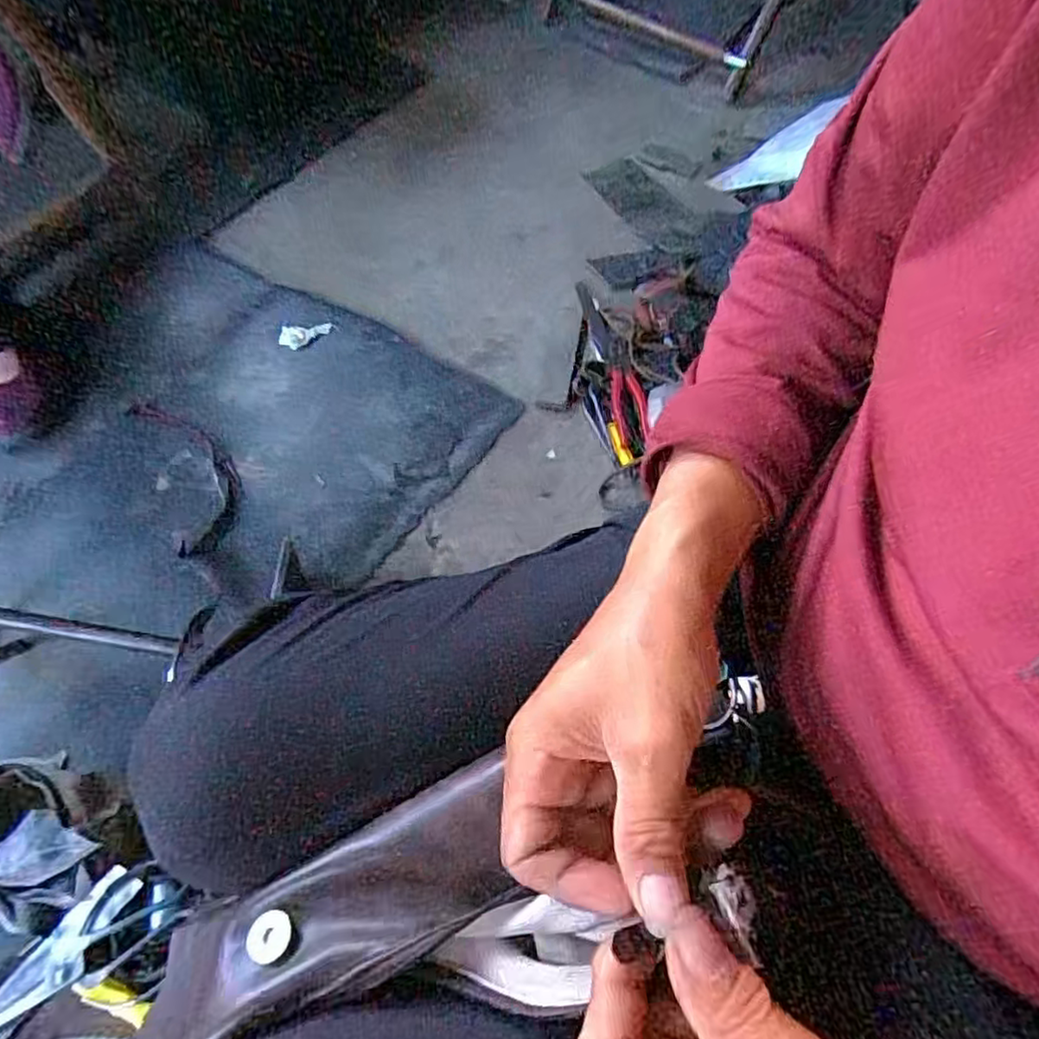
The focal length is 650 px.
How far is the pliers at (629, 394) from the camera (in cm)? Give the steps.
Edges: (625, 352), (632, 458)
Physical size across the line of sight ≈ 15.0 cm
Size in the image = √((632 - 625)² + (458 - 352)²) = 106 px
Distance = focal length · physical size / size in the image = 650 · 15.0 / 106 = 92.0 cm
